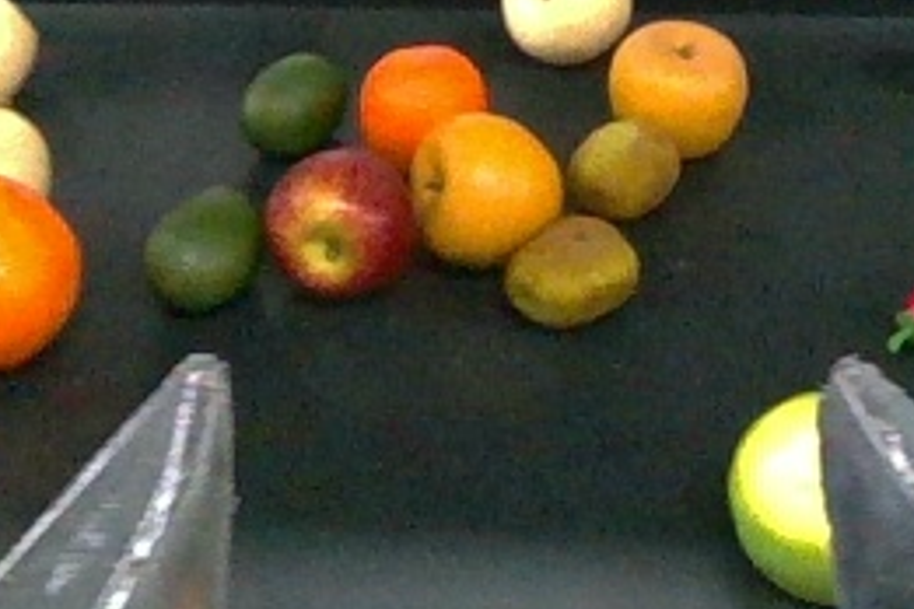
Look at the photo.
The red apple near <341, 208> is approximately 7.8 cm in width.
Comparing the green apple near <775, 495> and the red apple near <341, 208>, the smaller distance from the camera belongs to the green apple.
